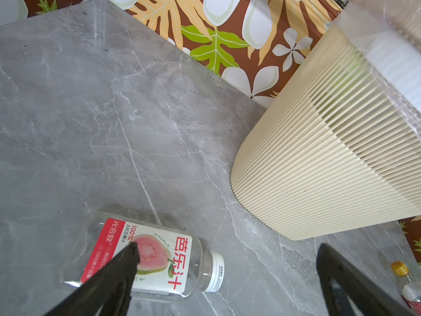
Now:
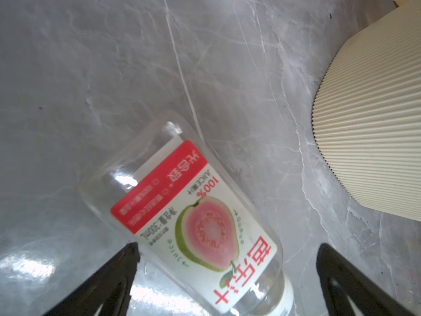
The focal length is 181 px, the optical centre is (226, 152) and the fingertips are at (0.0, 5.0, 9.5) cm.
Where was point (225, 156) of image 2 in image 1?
[172, 221]
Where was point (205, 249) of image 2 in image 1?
[148, 262]
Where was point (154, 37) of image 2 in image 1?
[123, 164]
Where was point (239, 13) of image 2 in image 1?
[172, 141]
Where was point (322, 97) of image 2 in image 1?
[233, 172]
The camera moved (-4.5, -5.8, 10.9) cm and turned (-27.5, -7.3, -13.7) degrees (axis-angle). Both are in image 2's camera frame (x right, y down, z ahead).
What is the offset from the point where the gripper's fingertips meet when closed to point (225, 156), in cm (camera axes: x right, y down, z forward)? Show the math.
Match in image 1: (172, 221)
Lens distortion: small, but non-square pixels can throw off triangulation
Depth ≈ 16.3 cm
Right of the camera = (x − centre x) × depth / focal length = (225 − 226) × 16.3 / 181 = -0.1 cm
Down from the camera = (y − centre y) × depth / focal length = (156 − 152) × 16.3 / 181 = 0.4 cm
From the fingertips = (right, down, depth) − fingertips = (-0.1, 0.4, 16.3) − (0.0, 5.0, 9.5) = (-0.1, -4.6, 6.8) cm
Between the fingers? no
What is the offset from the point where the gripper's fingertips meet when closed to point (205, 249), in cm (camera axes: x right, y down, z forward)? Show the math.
Match in image 1: (148, 262)
Lens distortion: small
Corrected for the turn = (148, 262) rotated by (27.5, 7.3, 13.7) degrees = (172, 148)
Disparity in y = 148 − 249 = -101 px
Pixels from centre = 148 − 152 = -4 px
Depth = (focal length × move down − pixels from centre × move ahead) / disparity = (181 × (-5.8) − (-4) × 10.9) / (-101) = (-1049.8 − (-43.6)) / (-101) = -1006.2 / (-101) = 10.0 cm
Right of the camera ≈ -1.1 cm
Down from the camera ≈ 5.0 cm
From the fingertips = (right, down, depth) − fingertips = (-1.1, 5.0, 10.0) − (0.0, 5.0, 9.5) = (-1.1, 0.0, 0.5) cm
Between the fingers? yes
